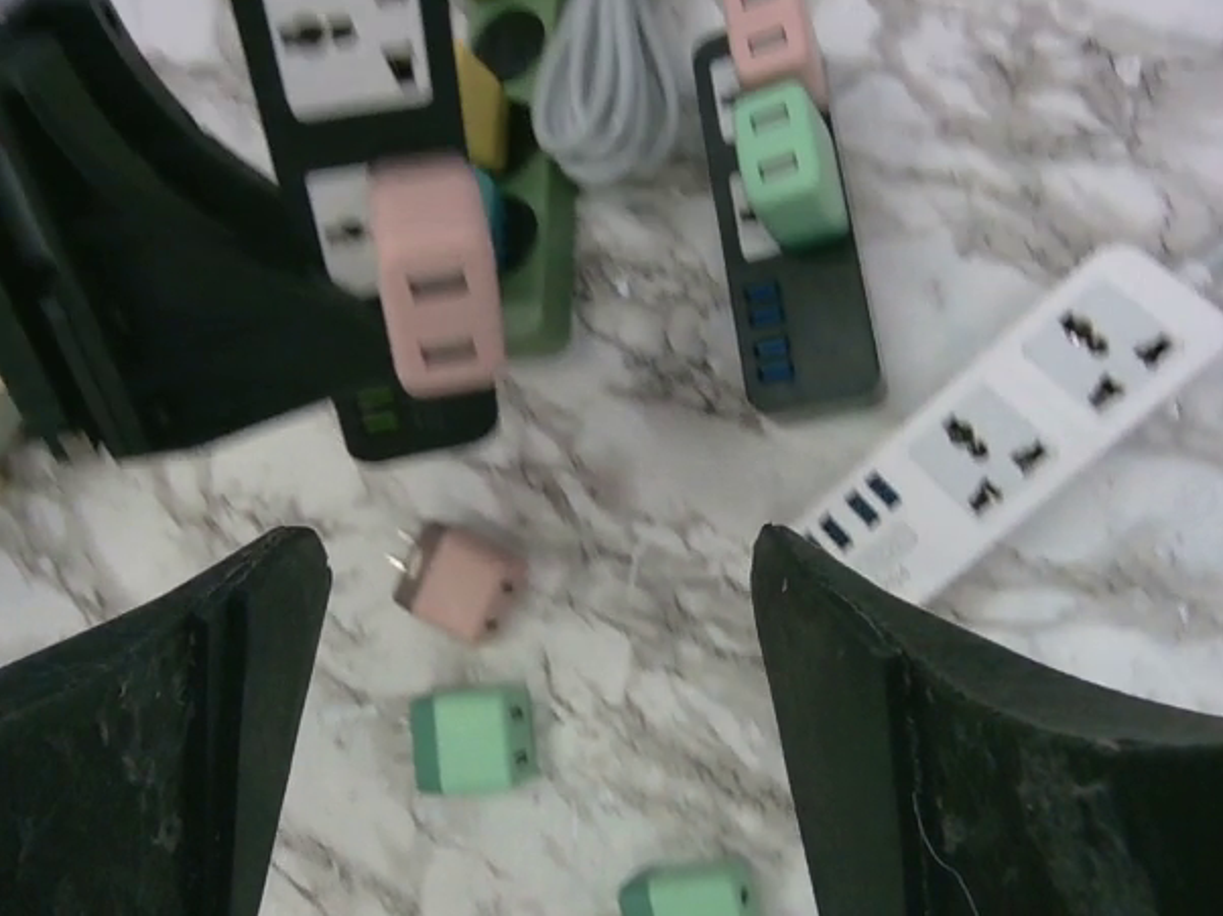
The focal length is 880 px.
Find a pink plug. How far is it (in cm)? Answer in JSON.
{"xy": [425, 193], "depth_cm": 20.2}
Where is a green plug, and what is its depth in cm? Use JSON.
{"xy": [785, 145], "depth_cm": 28.7}
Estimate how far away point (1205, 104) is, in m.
0.31
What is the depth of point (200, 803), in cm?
9.9
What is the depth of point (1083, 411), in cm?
28.3
